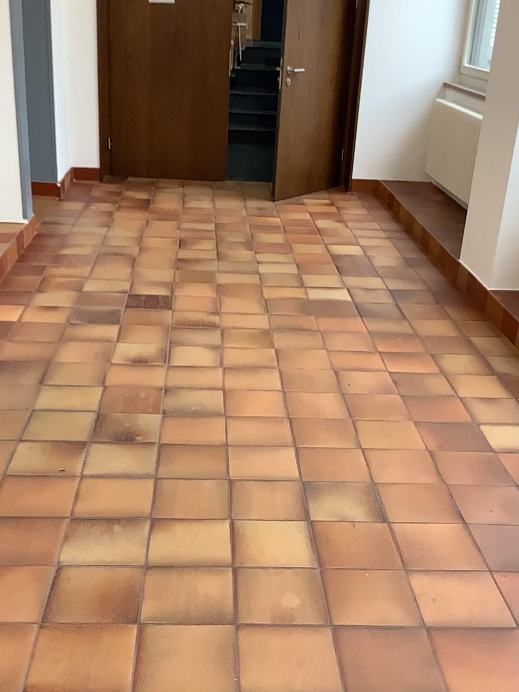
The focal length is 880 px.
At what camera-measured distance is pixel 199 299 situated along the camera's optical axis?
4.70m

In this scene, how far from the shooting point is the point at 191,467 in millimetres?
2993

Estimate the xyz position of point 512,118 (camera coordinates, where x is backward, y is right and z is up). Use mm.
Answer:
(-4497, 1273, 1144)

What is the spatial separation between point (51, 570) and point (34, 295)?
2.47m

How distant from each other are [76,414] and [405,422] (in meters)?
1.28

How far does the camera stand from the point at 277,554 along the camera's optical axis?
2538 mm

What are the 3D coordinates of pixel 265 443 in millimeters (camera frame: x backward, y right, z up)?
(-3210, 22, -359)

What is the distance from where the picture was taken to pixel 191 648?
6.98 ft

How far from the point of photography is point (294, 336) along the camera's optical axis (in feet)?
14.0

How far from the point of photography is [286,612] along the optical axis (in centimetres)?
229

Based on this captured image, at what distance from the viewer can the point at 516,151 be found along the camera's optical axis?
452 cm

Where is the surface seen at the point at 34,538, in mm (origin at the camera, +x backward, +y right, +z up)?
(-2537, -658, -563)

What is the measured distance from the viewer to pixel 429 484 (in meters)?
2.99

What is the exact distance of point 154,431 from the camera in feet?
10.6

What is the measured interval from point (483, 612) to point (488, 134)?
3060mm
